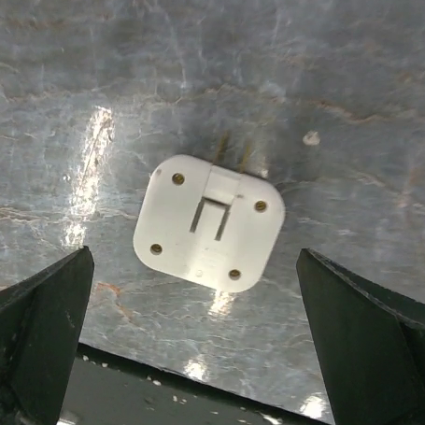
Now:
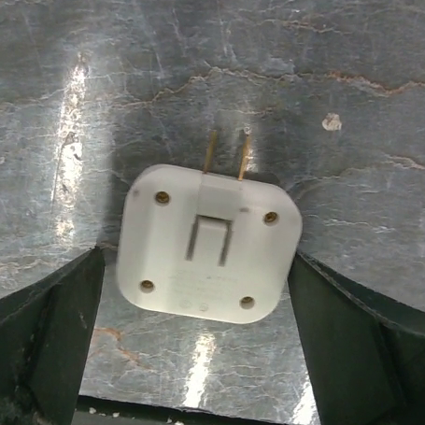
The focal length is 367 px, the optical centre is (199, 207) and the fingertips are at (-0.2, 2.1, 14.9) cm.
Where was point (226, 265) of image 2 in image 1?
[221, 241]
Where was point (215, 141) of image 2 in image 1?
[224, 140]
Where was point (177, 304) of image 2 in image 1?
[178, 267]
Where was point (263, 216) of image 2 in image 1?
[255, 204]
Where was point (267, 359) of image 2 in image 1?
[239, 333]
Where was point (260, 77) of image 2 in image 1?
[258, 96]
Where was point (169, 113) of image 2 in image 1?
[186, 114]
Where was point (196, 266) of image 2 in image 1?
[197, 238]
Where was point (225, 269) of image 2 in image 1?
[220, 244]
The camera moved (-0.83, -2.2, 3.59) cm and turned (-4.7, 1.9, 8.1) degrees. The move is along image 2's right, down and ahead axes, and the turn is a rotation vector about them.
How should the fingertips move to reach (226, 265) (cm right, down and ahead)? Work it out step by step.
Match in image 1: (221, 241)
Lens distortion: small
With the camera's turn undone = (221, 241) rotated by (4.7, -1.9, -8.1) degrees = (211, 208)
Shift in y = 208 - 265 = -57 px
Pixels from centre = 208 - 207 = 1 px
Depth = (focal length * move down - pixels from centre * move ahead) / shift = (367 * (-2.2) - 1 * 3.59) / (-57) = (-807.4 - 3.59) / (-57) = -810.99 / (-57) = 14.2 cm
Right of the camera = (x - centre x) * depth / focal length = (226 - 199) * 14.2 / 367 = 1.0 cm
Down from the camera = (y - centre y) * depth / focal length = (265 - 207) * 14.2 / 367 = 2.2 cm
Offset = (right, down, depth) - fingertips = (1.0, 2.2, 14.2) - (-0.2, 2.1, 14.9) = (1.2, 0.1, -0.7) cm
Between the fingers? yes
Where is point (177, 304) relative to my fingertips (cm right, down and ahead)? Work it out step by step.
Match in image 1: (178, 267)
Lens distortion: small
With the camera's turn undone = (178, 267) rotated by (4.7, -1.9, -8.1) degrees = (173, 240)
Shift in y = 240 - 304 = -64 px
Pixels from centre = 240 - 207 = 33 px
Depth = (focal length * move down - pixels from centre * move ahead) / shift = (367 * (-2.2) - 33 * 3.59) / (-64) = (-807.4 - 118.47) / (-64) = -925.87 / (-64) = 14.5 cm
Right of the camera = (x - centre x) * depth / focal length = (177 - 199) * 14.5 / 367 = -0.9 cm
Down from the camera = (y - centre y) * depth / focal length = (304 - 207) * 14.5 / 367 = 3.8 cm
Offset = (right, down, depth) - fingertips = (-0.9, 3.8, 14.5) - (-0.2, 2.1, 14.9) = (-0.7, 1.7, -0.4) cm
Between the fingers? yes
